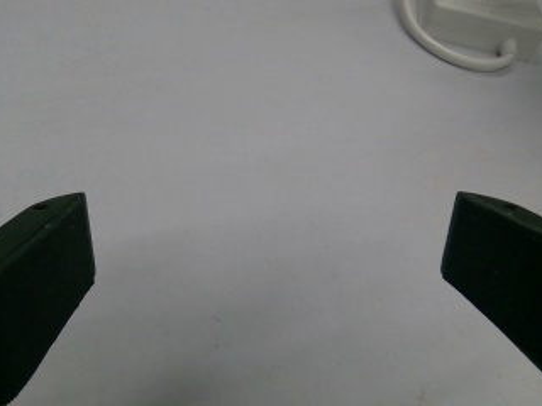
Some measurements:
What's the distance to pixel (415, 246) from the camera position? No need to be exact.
Around 18 centimetres
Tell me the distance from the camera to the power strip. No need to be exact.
Around 29 centimetres
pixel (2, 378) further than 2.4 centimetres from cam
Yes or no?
Yes
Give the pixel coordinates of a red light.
I can't answer that: there isn't a red light in the photo.
